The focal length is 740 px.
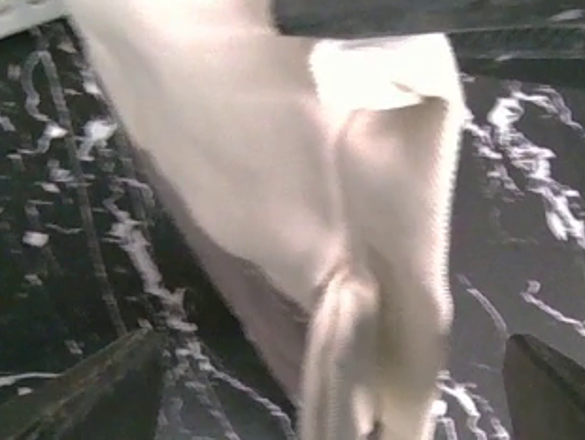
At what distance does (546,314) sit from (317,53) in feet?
0.967

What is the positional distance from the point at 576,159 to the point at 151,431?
0.336 meters

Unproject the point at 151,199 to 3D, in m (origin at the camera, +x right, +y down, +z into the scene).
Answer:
(-0.062, -0.009, 0.333)

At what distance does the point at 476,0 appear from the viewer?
106 mm

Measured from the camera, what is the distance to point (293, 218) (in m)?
0.146

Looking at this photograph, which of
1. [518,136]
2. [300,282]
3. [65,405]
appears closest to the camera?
[65,405]

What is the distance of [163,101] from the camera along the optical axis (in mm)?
146

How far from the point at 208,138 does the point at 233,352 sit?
190 millimetres

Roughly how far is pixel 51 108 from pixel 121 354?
228 millimetres

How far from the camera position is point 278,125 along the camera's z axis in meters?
0.133

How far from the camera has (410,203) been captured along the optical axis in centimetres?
12.2

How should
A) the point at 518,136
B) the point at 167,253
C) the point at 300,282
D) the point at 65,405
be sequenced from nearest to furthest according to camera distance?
the point at 65,405
the point at 300,282
the point at 167,253
the point at 518,136

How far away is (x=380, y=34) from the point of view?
115 millimetres

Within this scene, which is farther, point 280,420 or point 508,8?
point 280,420

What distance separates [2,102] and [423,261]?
0.833 feet

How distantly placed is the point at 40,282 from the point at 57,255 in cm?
1.3

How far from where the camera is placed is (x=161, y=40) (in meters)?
0.133

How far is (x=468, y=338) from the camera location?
35.7cm

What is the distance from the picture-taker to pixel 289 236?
14.9 centimetres

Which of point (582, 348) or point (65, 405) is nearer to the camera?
point (65, 405)

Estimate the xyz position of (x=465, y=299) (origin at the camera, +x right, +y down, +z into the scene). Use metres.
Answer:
(0.086, 0.040, 0.364)

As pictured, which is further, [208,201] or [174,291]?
[174,291]

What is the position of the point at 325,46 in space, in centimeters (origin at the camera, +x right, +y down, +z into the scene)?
(0.5, -2.8, 12.0)
